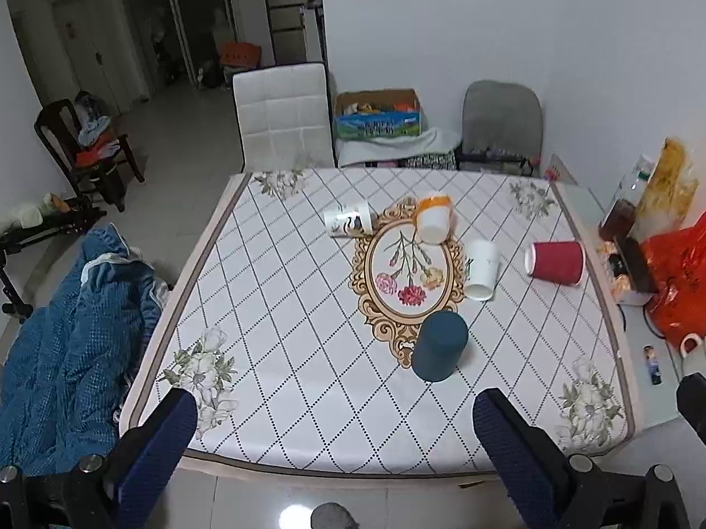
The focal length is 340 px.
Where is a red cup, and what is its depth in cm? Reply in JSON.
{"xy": [558, 262], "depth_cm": 54.3}
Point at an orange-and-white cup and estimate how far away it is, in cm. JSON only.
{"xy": [434, 209], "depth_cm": 63.7}
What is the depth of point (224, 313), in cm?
59.7
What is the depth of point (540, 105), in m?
1.20
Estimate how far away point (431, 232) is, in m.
0.64
